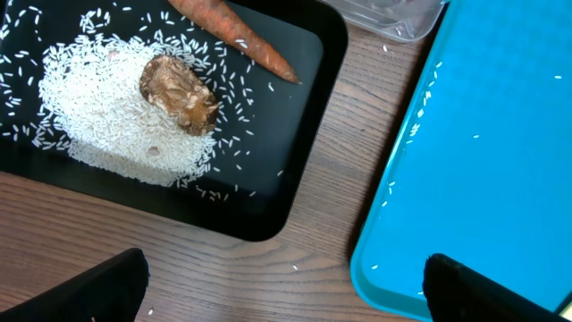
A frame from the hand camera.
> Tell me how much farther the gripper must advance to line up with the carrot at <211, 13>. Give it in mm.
171 millimeters
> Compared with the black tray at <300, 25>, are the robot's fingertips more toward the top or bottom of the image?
bottom
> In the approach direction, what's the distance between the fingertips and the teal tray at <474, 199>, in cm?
16.6 centimeters
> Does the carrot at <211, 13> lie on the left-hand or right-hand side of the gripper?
left
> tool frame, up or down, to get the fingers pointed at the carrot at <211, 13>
up
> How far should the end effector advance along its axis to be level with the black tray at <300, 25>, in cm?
19.3 centimeters
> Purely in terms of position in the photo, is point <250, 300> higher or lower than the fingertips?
lower
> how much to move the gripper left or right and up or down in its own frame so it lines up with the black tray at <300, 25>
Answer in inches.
0.5 inches to the right, 2.7 inches up
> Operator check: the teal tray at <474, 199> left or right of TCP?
right
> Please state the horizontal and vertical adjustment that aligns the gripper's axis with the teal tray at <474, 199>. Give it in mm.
183 millimeters to the right, 85 millimeters down
